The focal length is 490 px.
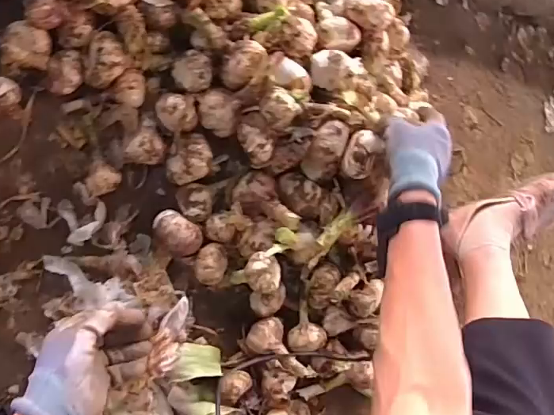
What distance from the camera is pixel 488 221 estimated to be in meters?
0.65

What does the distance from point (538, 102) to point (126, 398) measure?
2.829ft

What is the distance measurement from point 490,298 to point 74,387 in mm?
479

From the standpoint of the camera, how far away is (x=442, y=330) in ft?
1.18

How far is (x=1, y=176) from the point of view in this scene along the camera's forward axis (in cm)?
54.2

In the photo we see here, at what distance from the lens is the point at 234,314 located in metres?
0.61

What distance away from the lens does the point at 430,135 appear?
48.7cm

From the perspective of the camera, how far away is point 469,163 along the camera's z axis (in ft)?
2.52

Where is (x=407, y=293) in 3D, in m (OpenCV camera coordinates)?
(0.109, 0.066, 0.389)

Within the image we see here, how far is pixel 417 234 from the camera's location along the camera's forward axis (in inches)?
16.47

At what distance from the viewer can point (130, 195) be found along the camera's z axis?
23.49 inches

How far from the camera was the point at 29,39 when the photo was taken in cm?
49.1

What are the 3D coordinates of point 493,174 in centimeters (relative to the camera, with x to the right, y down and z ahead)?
(37.4, -6.7, 79.0)

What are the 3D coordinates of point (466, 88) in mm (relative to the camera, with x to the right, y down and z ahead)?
(323, -206, 770)
